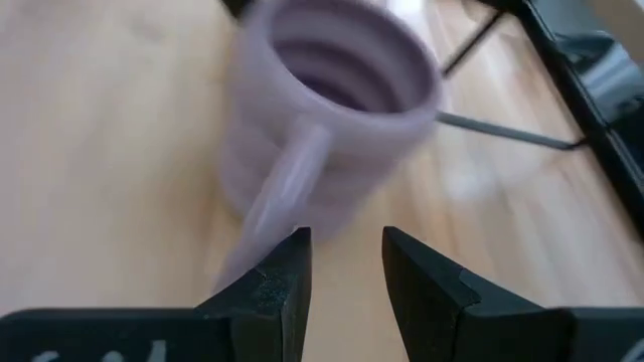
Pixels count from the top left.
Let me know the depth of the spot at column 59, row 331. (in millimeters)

Around 34 millimeters.

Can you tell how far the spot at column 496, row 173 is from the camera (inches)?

The spot at column 496, row 173 sits about 11.6 inches away.

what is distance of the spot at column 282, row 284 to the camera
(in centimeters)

The depth is 6.7 centimeters.

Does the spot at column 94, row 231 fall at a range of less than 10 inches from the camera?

Yes.

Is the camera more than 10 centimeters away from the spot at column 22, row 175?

Yes.

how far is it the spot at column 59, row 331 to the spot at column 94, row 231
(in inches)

They're about 6.1 inches apart.

